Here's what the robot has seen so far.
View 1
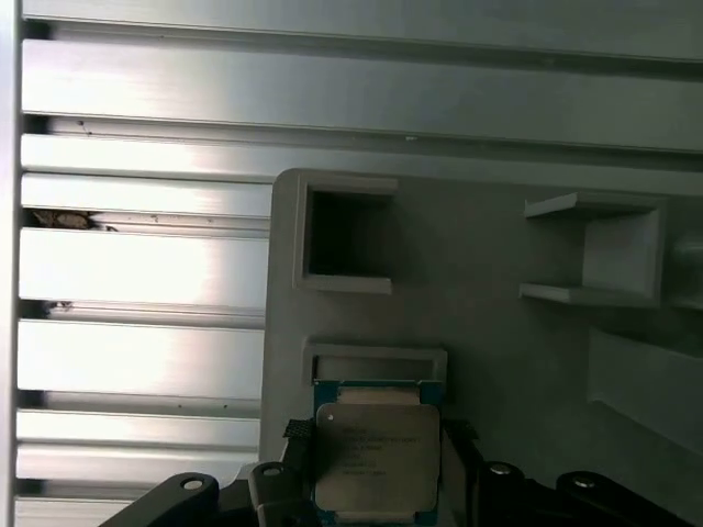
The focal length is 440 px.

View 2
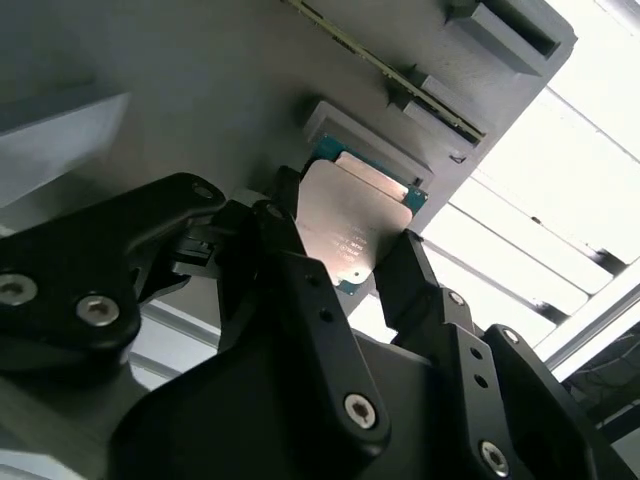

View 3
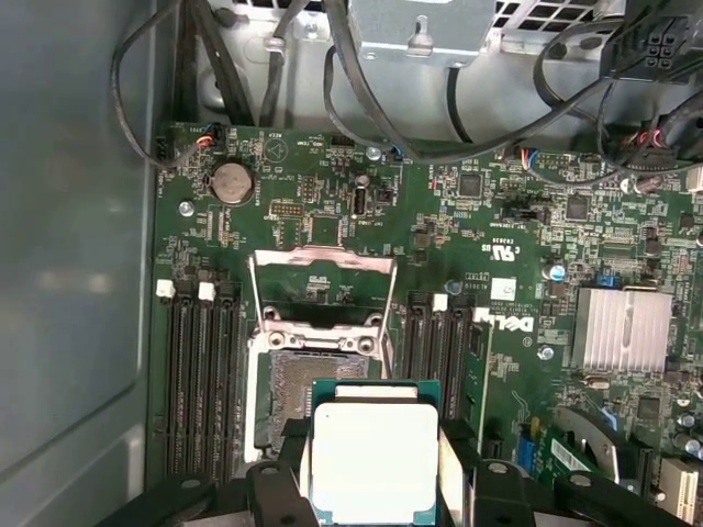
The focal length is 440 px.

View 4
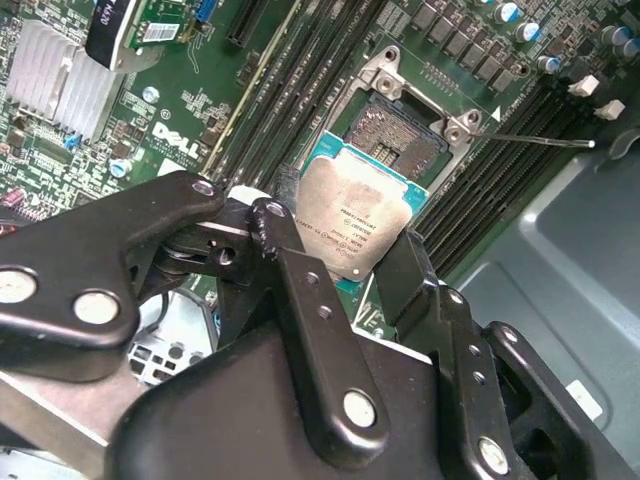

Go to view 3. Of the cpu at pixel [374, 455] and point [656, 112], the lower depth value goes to the cpu at pixel [374, 455].
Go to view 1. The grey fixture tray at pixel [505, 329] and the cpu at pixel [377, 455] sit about 7.9 centimetres from each other.
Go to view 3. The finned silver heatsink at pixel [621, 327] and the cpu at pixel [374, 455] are 16.1 centimetres apart.
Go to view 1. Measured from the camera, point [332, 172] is 18.4 centimetres away.
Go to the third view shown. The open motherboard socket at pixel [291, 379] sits 23.1 centimetres from the camera.
